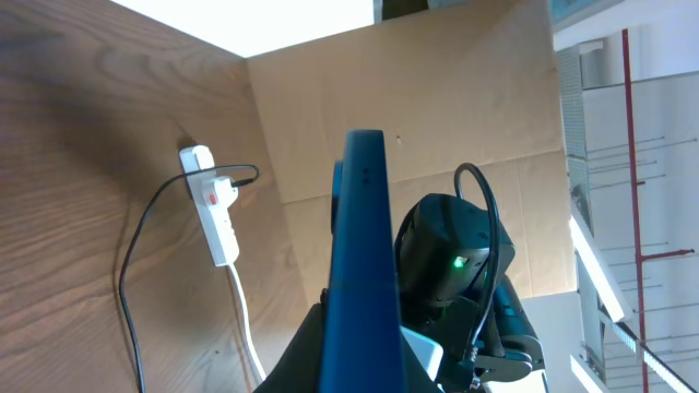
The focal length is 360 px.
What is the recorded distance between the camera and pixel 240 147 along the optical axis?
803 millimetres

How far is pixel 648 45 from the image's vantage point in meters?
2.523

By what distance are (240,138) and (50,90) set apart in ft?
1.516

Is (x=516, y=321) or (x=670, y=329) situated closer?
(x=516, y=321)

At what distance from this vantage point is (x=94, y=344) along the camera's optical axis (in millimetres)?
350

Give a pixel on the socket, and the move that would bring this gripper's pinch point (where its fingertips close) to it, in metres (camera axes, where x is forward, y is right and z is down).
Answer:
[216,213], offset (0.489, -0.222, -0.007)

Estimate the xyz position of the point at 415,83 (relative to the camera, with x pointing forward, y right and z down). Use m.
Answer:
(0.888, 0.158, -0.284)

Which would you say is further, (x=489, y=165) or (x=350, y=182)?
(x=489, y=165)

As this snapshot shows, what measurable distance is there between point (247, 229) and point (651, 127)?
325.5 centimetres

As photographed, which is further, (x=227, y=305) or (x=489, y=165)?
(x=489, y=165)

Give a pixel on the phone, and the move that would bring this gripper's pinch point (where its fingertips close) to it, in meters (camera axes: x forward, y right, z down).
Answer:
(365,251), offset (-0.011, 0.004, -0.021)

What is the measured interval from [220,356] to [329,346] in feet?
1.915

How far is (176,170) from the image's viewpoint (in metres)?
0.541

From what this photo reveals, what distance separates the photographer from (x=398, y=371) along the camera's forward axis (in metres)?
0.063

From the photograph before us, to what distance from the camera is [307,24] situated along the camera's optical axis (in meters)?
0.781

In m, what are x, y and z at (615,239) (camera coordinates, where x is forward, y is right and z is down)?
(2.941, 2.202, 0.357)

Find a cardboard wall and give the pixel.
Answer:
[436,98]

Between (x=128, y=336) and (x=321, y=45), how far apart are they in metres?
0.759

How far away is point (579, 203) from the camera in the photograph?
9.976 ft

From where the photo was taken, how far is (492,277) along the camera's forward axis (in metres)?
0.224
